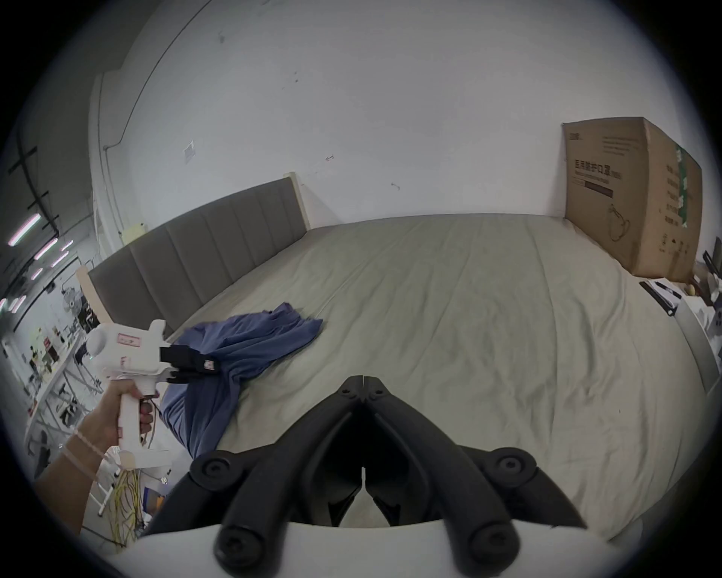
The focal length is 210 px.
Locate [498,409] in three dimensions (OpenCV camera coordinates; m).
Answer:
(0.176, 0.152, 0.207)

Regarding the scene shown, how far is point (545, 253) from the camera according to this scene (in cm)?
47.8

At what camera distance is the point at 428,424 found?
0.065 metres

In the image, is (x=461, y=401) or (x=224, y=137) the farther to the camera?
(x=224, y=137)

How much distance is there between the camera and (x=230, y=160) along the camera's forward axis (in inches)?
48.27

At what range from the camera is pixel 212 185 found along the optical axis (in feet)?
4.610

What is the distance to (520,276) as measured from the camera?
42.3cm

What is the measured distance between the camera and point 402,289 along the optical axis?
49.0 cm

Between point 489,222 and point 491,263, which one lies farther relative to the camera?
point 489,222

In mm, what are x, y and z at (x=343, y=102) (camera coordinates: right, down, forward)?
(-91, -973, 831)

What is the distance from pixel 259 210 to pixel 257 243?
6.64 inches

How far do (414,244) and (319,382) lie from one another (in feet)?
1.823

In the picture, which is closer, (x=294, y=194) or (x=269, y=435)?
(x=269, y=435)

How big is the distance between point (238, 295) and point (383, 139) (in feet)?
3.178

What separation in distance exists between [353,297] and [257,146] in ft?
4.362

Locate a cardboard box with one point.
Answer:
[634,196]

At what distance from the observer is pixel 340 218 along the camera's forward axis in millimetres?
1232

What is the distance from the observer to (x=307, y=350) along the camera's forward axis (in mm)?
382
